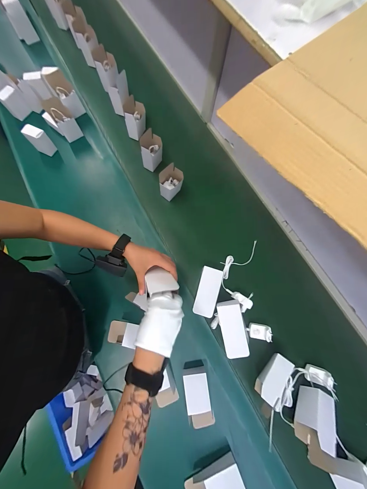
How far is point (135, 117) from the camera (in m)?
0.670
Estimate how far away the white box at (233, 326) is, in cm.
54.4
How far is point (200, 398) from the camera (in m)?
0.475
